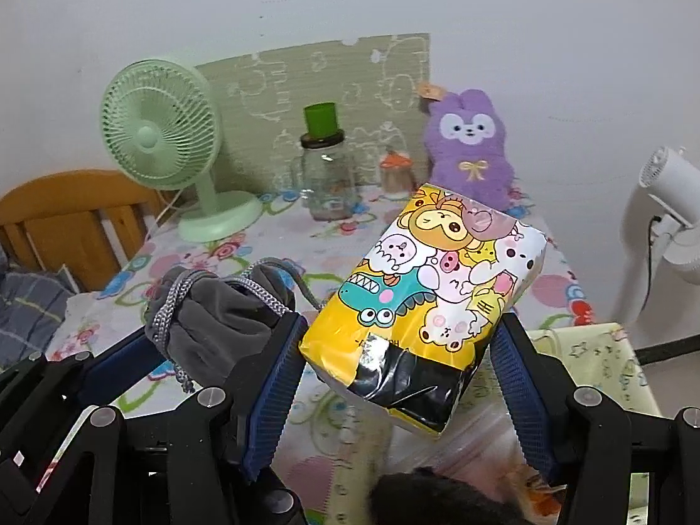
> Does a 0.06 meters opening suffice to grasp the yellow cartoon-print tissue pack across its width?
Yes
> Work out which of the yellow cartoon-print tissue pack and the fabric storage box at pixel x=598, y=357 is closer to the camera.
The yellow cartoon-print tissue pack
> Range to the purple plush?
0.600 meters
